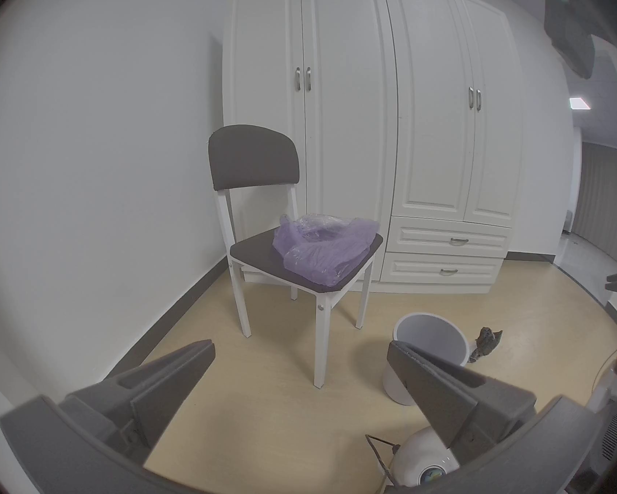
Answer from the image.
Q1. Which is further off, the spot at (156, 340) or the spot at (404, 265)?
Options: the spot at (404, 265) | the spot at (156, 340)
A1. the spot at (404, 265)

Q2. Does the spot at (361, 114) lie beyond 50cm of the camera?
Options: No | Yes
A2. Yes

Q3. Estimate the camera's range to the spot at (256, 204).
Options: 136cm | 91cm
A3. 91cm

Q4. Estimate the camera's range to the spot at (447, 263).
Options: 89cm | 51cm
A4. 89cm

Q5. What's the distance to the spot at (302, 354) from the camera position?
Options: 26cm | 107cm | 42cm | 67cm
A5. 67cm

Q6. How much distance separates the camera from the spot at (398, 138)?
Options: 35cm | 71cm | 141cm
A6. 71cm

Q7. Calculate the distance from the spot at (302, 354) to the spot at (404, 265).
Options: 33cm | 67cm
A7. 67cm

